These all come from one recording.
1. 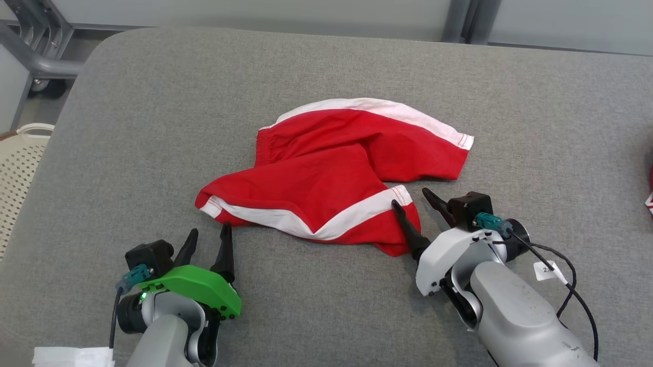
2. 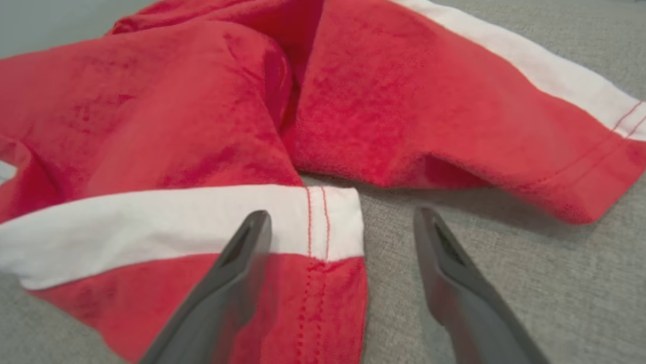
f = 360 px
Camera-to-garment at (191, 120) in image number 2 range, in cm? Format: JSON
{"result_cm": 12.7}
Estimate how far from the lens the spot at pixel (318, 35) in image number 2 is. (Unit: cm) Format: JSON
{"result_cm": 13.5}
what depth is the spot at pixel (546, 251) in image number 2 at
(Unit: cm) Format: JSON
{"result_cm": 11.4}
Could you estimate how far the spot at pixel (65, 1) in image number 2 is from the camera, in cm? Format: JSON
{"result_cm": 76.7}
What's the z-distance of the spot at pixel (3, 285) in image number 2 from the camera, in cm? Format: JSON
{"result_cm": 15.7}
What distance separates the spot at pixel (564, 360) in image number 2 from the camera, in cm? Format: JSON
{"result_cm": 9.4}
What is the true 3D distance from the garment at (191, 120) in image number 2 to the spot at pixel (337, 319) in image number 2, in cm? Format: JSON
{"result_cm": 8.3}
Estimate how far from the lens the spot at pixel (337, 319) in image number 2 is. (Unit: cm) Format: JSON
{"result_cm": 9.8}
